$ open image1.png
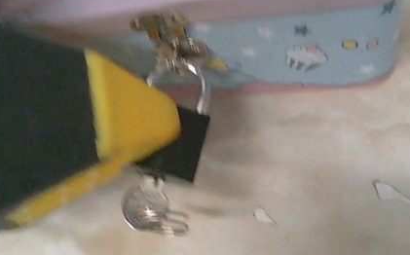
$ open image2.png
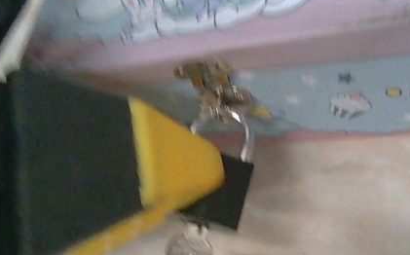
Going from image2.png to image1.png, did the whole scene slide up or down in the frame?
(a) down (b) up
(b)
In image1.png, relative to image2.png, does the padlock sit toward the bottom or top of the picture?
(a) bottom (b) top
(b)
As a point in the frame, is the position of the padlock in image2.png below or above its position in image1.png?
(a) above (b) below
(b)
